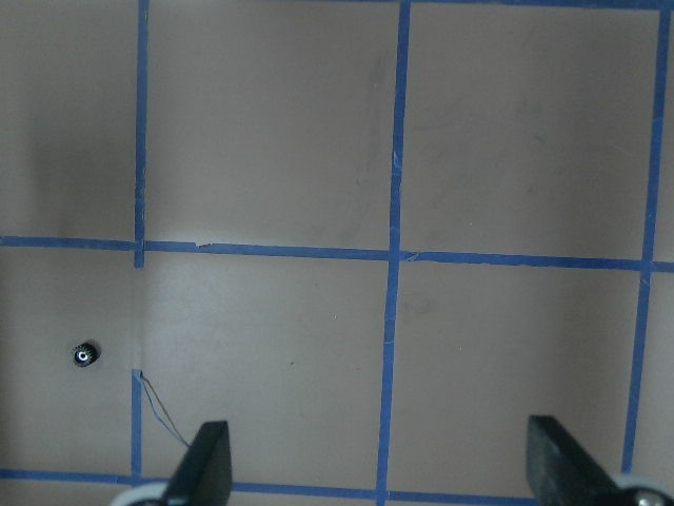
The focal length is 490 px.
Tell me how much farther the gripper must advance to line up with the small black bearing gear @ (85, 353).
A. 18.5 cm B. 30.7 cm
B
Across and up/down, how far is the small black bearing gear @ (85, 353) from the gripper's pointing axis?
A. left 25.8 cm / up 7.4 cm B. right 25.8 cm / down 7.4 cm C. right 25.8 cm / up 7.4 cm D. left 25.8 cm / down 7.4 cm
D
